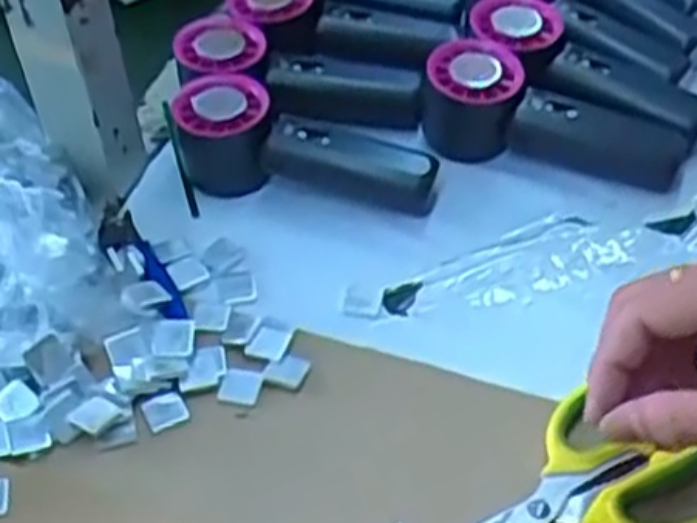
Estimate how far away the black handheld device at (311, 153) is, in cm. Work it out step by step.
Edge pixels: (171, 132), (434, 156)
True size ≈ 15.6 cm
Size in the image = √((434 − 171)² + (156 − 132)²) = 264 px
Focal length ≈ 1060 px
Depth = focal length × true size / size in the image = 1060 × 15.6 / 264 = 62.6 cm
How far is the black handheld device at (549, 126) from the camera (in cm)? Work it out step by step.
Edge pixels: (420, 100), (688, 140)
True size ≈ 16.2 cm
Size in the image = √((688 − 420)² + (140 − 100)²) = 271 px
Depth = focal length × true size / size in the image = 1060 × 16.2 / 271 = 63.4 cm
